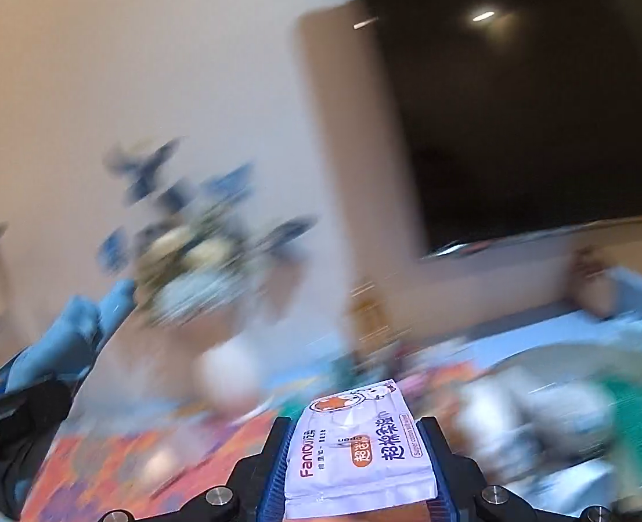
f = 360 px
Prompt: How far does the camera sit from the point at [449, 478]?
Response: 6.9 centimeters

Prompt: Which object has the greater depth, the wipes pack at [361, 456] or the point at [456, 435]?
Response: the point at [456, 435]

Prompt: In this picture, how far from the camera is the point at [540, 329]?
Response: 48.4 centimeters

Prompt: Which has the lower depth value, the point at [263, 489] or the point at [230, 173]?
Response: the point at [263, 489]

Prompt: The point at [472, 411] is how far from the camera?
Response: 23.3 centimeters

Prompt: How far from the camera would you say the point at [368, 181] is?
Response: 51.8 centimeters

Prompt: Find the real distance, not the image one, between the point at [449, 478] and the point at [540, 329].
Response: 52.4 centimeters

Prompt: Estimate, in the real 3D scene, the distance from the point at [230, 173] to the wipes pack at [361, 456].
Response: 49.1 centimeters

